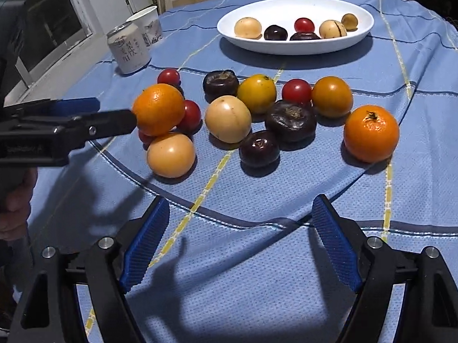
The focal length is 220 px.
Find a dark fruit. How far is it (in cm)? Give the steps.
Pixel: (259, 150)
Edge pixels: (240, 156), (278, 143)
Size in pixels = √((278 − 240)² + (156 − 143)²) = 40 px
Real size ≈ 3.0 cm
Depth = focal length × real size ÷ size in pixels = 220 × 3.0 ÷ 40 = 16.5 cm
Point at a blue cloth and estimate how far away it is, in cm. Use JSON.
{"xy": [245, 284], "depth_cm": 11.6}
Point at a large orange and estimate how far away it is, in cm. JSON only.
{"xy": [159, 108], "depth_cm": 16.3}
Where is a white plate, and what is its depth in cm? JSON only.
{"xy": [281, 12], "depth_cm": 39.0}
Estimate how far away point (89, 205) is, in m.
0.181
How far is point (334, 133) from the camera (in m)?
0.182
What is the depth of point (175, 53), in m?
0.373
